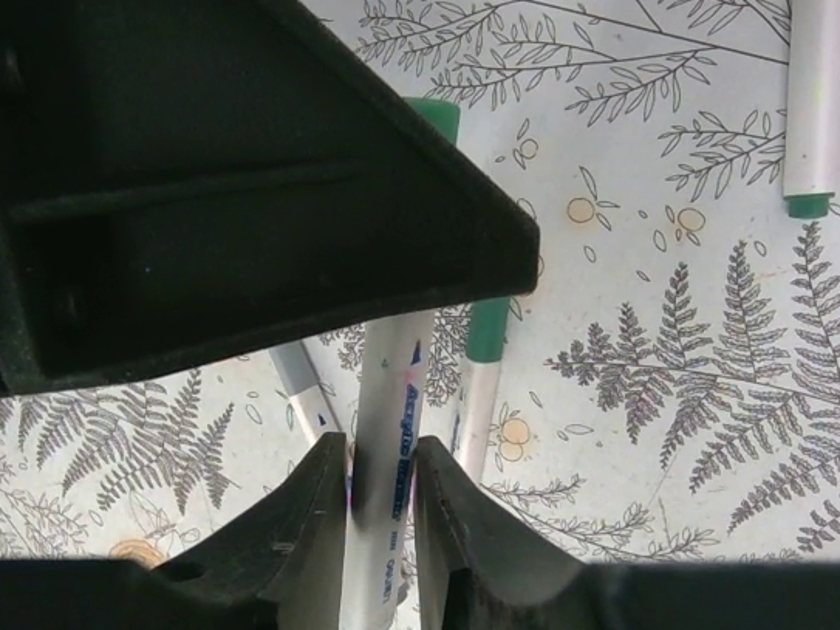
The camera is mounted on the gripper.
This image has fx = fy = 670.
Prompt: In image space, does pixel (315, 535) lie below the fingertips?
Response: Yes.

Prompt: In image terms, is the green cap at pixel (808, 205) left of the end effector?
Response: No.

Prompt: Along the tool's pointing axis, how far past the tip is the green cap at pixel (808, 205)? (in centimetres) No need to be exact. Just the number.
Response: 8

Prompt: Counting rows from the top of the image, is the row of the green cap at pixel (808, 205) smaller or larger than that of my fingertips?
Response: Smaller.

